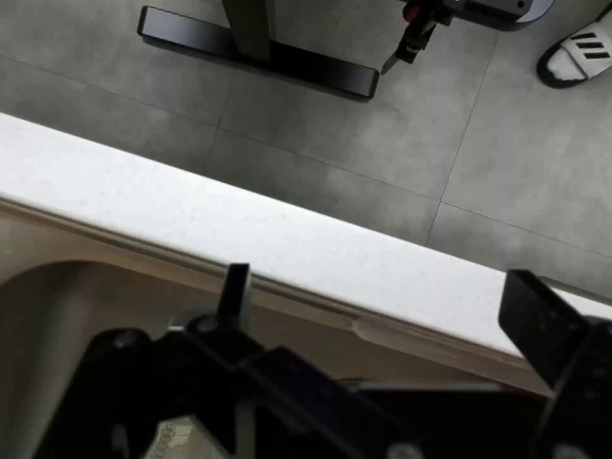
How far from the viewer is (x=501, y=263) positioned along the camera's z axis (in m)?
1.222

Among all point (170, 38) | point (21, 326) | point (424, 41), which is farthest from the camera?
point (170, 38)

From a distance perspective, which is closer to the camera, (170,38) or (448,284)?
(448,284)

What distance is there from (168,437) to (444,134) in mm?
977

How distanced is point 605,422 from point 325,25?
1205 mm

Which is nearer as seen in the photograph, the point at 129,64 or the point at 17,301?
the point at 17,301

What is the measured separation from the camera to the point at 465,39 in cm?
117.3

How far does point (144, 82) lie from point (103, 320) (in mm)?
836

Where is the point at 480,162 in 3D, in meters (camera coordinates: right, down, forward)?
(0.441, -0.169, 1.202)

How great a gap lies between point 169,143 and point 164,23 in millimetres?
289

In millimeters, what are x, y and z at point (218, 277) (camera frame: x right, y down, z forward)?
(-66, 36, 350)

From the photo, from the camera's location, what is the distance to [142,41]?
1171 millimetres

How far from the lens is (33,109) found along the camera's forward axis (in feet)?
3.880

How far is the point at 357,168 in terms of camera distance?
1201mm

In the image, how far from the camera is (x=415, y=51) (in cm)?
100.1

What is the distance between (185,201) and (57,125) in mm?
1050

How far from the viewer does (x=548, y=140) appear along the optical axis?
1.200 m

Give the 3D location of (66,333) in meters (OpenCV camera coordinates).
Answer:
(-0.267, 0.116, 0.513)

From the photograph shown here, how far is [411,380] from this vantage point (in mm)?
556

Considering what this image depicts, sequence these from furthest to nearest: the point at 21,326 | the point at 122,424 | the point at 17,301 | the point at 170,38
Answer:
the point at 170,38 > the point at 21,326 > the point at 17,301 > the point at 122,424

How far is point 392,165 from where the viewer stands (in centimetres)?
120.1

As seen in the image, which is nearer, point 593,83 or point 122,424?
point 122,424

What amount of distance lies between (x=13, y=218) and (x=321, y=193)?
2.972 feet
